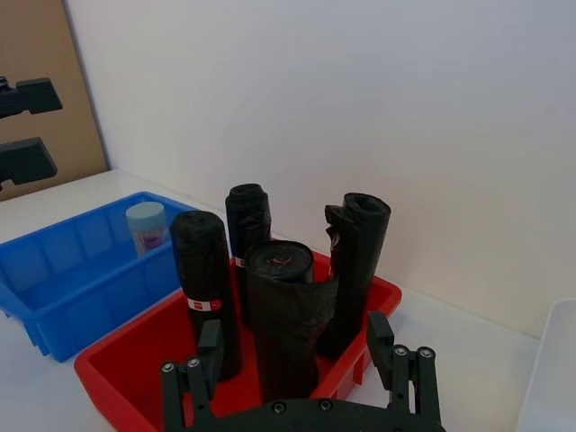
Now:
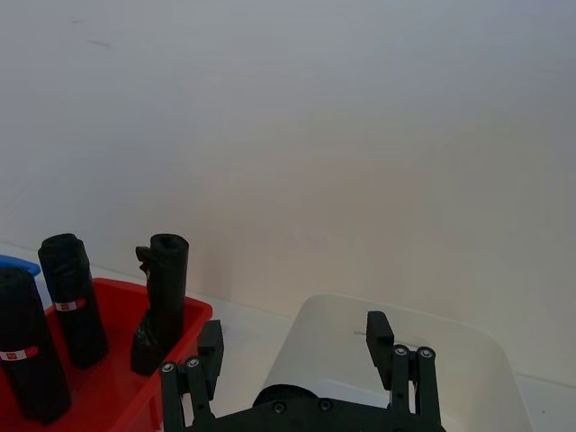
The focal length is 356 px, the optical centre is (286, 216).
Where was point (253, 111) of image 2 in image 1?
[488, 38]
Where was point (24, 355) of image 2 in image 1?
[209, 308]
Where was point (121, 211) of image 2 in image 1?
[295, 172]
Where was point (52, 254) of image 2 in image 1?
[239, 204]
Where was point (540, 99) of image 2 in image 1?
out of view
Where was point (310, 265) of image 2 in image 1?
[537, 258]
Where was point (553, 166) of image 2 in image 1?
out of view
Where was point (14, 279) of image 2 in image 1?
[208, 224]
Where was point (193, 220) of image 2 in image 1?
[377, 185]
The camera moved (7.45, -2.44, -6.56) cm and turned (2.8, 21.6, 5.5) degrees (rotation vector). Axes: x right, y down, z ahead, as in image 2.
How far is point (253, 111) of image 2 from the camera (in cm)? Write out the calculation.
In image 1: (488, 38)
Lens distortion: small
Without the rotation = (488, 38) rotated by (-2.8, -21.6, -5.5) degrees = (320, 68)
Disparity in x = 320 - 253 = 67 px
Pixels from centre = 320 - 286 = 34 px
Depth = (focal length * move right - pixels from centre * move ahead) / disparity = (356 * 7.45 - 34 * (-6.56)) / 67 = (2652.2 - (-223.04)) / 67 = 2875.24 / 67 = 42.9 cm
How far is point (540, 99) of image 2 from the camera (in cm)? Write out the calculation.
In image 1: out of view, so can't triangulate
Depth by eye: about 32.9 cm
